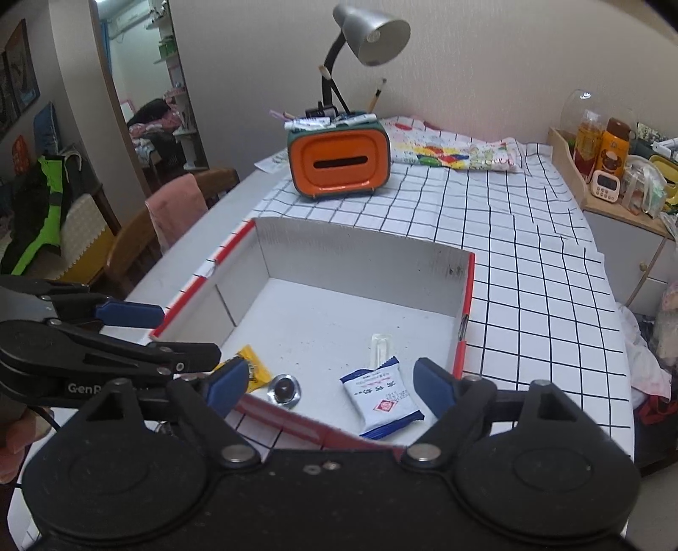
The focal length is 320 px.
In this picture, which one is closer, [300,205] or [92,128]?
[300,205]

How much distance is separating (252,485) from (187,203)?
0.81 meters

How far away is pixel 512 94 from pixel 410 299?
74.5 centimetres

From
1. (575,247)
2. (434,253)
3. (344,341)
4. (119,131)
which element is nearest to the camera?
(434,253)

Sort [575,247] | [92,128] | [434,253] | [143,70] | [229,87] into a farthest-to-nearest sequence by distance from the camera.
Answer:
[143,70], [92,128], [229,87], [575,247], [434,253]

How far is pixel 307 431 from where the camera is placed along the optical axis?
0.803 ft

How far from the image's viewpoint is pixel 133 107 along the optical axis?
2.95 metres

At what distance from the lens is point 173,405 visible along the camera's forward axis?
2.94 inches

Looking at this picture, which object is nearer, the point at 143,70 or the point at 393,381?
the point at 393,381

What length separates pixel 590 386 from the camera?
0.928ft

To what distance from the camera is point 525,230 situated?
19.28 inches

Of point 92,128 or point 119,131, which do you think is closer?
point 92,128

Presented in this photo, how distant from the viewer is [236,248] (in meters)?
0.38

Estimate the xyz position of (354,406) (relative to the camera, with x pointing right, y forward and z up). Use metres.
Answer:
(0.023, 0.320, -0.126)

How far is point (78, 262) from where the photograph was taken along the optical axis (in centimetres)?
138.2

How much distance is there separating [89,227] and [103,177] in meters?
0.37

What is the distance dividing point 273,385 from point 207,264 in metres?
0.28

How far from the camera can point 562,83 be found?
1.848 ft

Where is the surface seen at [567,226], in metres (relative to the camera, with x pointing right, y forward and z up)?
(0.468, 0.496, 0.123)

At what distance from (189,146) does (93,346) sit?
133.56 inches

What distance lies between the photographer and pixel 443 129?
83.1cm

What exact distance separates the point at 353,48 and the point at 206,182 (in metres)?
0.50

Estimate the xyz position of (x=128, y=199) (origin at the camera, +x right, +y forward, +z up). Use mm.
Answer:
(-1407, 1776, 610)
